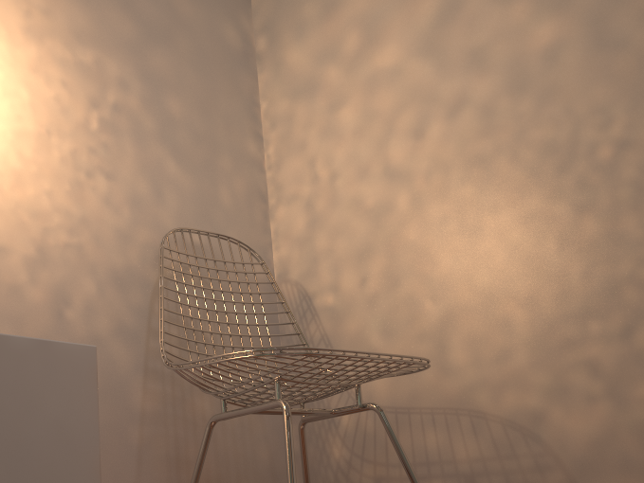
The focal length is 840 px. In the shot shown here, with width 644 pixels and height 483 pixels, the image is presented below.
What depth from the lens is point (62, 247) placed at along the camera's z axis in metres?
1.86

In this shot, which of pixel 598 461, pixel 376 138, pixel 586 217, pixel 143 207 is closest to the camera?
pixel 598 461

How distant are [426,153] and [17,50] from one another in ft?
3.41

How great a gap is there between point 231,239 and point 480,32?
0.82m

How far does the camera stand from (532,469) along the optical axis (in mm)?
1894

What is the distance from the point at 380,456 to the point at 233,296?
0.56 metres

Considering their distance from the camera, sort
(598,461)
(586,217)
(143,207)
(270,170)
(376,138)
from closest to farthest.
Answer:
(598,461)
(586,217)
(143,207)
(376,138)
(270,170)

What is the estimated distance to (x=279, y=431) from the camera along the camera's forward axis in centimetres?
230

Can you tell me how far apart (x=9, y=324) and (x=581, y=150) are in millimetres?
1330

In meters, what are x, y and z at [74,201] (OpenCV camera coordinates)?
(-0.58, -0.09, 1.93)

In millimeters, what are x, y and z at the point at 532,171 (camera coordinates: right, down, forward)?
(496, -161, 2052)

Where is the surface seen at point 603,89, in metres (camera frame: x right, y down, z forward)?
(0.63, -0.34, 1.99)

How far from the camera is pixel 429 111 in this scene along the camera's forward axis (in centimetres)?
227

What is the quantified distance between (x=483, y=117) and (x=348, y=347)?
68 centimetres

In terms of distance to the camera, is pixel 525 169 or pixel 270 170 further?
pixel 270 170

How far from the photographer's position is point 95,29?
2.14 m

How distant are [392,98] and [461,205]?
389 millimetres

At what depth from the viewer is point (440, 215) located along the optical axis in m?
2.18

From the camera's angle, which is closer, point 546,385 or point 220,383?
point 546,385

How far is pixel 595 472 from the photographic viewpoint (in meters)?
1.81

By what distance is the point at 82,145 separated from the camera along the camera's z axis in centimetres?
200

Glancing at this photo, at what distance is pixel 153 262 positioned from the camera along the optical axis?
208cm

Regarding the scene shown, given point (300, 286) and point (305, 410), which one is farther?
point (300, 286)
